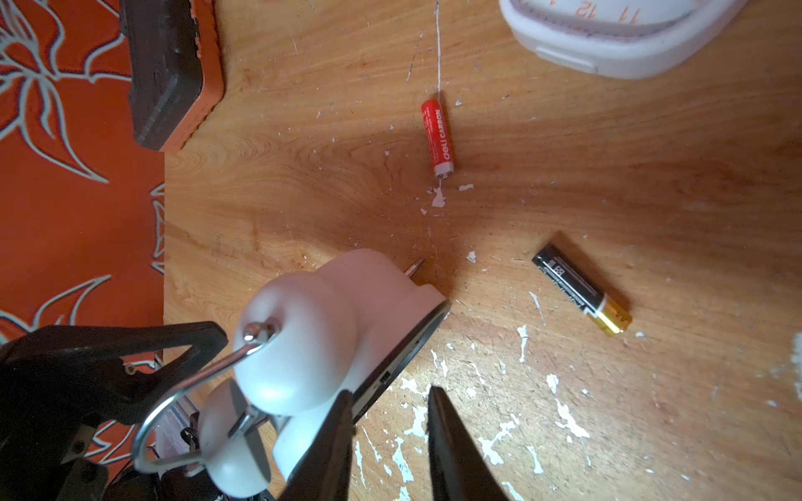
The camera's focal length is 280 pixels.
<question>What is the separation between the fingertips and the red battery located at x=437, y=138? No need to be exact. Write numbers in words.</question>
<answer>fifteen centimetres</answer>
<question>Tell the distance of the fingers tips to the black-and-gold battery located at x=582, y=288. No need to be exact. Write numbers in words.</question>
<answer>eleven centimetres</answer>
